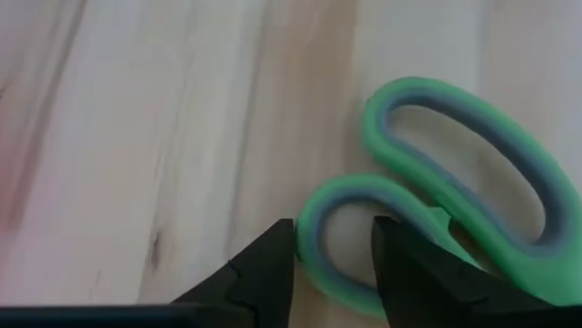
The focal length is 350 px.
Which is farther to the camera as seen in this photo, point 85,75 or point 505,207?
point 85,75

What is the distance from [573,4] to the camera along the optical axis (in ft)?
0.340

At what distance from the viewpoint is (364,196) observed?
0.096 m

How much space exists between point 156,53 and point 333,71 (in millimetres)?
60

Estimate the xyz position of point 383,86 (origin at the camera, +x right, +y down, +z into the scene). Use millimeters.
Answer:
(27, -22, 101)

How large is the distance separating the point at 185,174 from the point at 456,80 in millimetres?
86

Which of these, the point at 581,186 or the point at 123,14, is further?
the point at 123,14

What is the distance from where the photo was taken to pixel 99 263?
10.5 centimetres

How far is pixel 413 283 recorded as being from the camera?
0.075 m

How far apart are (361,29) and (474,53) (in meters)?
0.035

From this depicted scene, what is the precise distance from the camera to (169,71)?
11.8 centimetres

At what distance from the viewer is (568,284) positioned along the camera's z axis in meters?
0.082

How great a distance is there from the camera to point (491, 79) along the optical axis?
0.333ft

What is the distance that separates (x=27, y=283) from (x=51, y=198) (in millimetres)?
26

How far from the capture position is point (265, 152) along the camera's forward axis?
106mm

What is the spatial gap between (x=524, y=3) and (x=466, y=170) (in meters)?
0.056

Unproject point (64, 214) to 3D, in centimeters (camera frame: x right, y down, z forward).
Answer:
(-7.0, 1.6, 11.1)

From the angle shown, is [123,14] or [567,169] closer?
[567,169]

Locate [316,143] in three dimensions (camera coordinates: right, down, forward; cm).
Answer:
(0.8, -0.6, 10.5)

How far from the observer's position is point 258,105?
4.35 inches

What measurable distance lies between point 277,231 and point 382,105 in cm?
4.5
